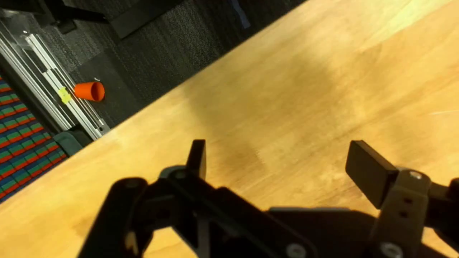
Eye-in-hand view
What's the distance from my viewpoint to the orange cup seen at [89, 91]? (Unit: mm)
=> about 1121 mm
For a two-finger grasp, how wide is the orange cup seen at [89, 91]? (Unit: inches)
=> about 3.1 in
